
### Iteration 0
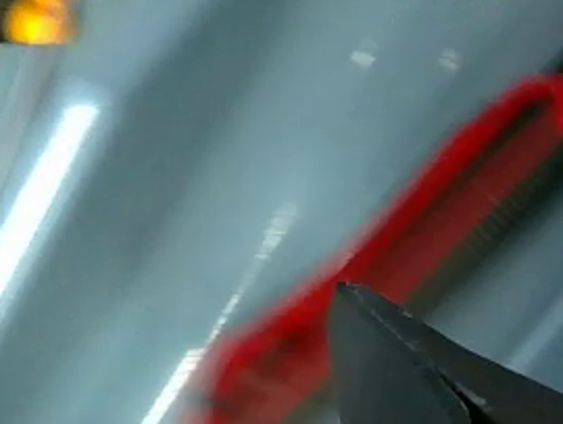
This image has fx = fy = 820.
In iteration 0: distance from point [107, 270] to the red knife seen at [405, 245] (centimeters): 8.3

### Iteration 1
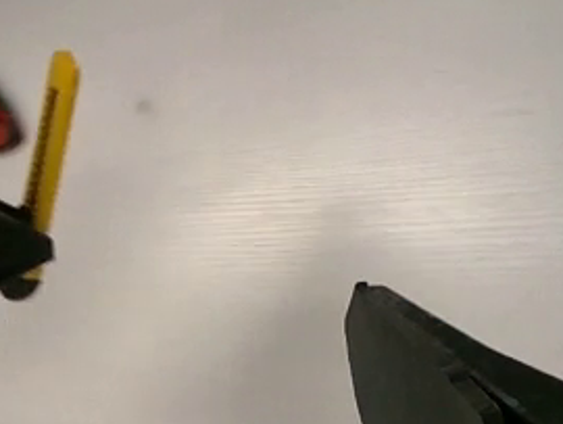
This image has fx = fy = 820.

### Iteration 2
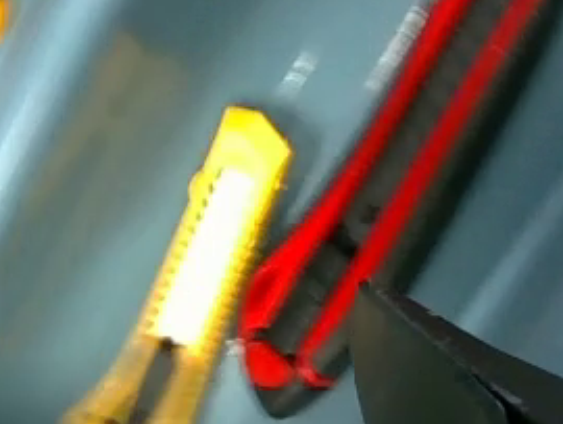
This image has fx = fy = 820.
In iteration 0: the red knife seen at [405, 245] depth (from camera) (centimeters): 23.1
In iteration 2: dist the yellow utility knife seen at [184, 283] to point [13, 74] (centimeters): 8.7
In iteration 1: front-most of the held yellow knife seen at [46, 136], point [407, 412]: point [407, 412]
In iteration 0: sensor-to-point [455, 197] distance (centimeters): 22.7
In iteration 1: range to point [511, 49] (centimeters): 45.4
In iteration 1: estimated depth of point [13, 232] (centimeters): 35.4
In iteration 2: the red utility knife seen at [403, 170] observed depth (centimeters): 22.6
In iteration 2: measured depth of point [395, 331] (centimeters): 12.6
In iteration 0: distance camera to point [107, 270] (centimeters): 23.2
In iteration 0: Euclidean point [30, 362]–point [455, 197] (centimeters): 12.5
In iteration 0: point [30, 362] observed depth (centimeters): 22.6
